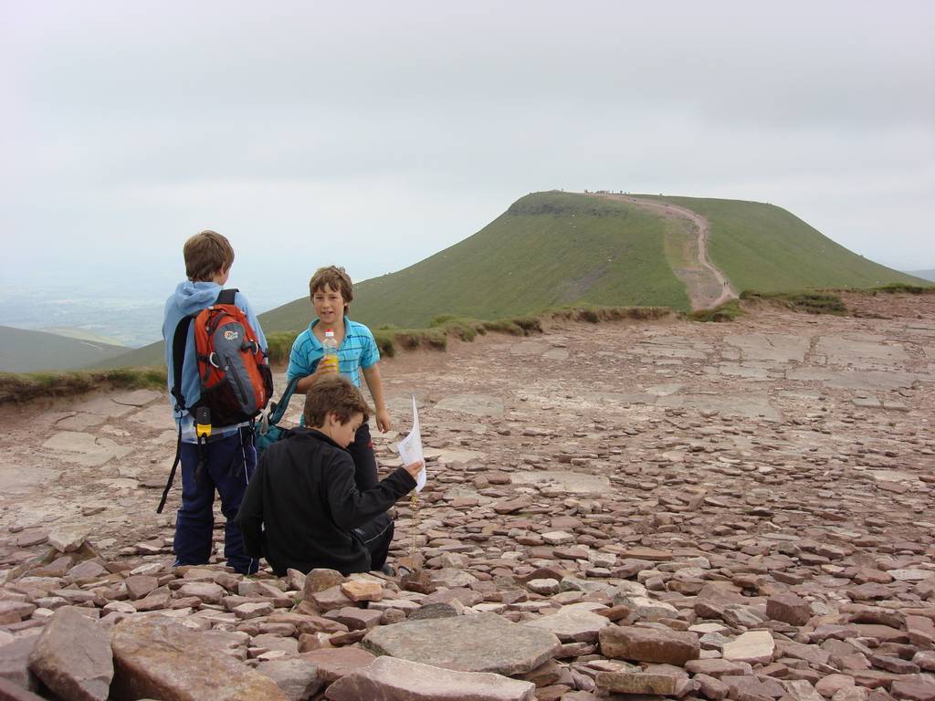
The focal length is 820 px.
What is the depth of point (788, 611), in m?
4.691
